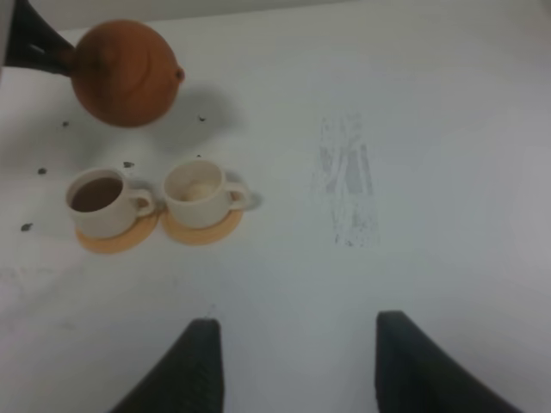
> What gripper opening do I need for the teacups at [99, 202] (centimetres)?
3.8 cm.
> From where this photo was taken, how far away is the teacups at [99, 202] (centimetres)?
32.4 cm.
